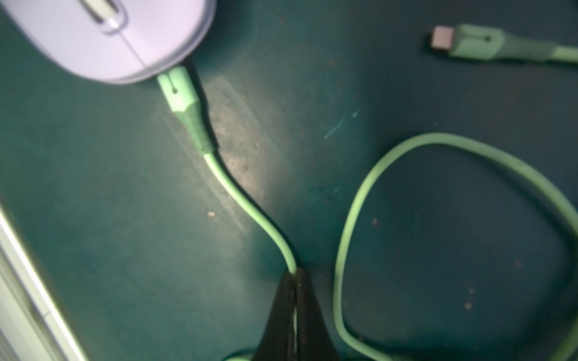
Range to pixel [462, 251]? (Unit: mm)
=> ~89 mm.
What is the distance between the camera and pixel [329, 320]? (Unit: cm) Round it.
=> ~10 cm.
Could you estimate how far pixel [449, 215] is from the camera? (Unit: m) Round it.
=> ~0.09 m.
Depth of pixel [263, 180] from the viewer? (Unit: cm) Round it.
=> ~9 cm.
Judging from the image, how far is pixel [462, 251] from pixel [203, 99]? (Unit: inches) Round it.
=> ~5 in.
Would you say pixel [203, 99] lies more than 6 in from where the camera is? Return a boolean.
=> False
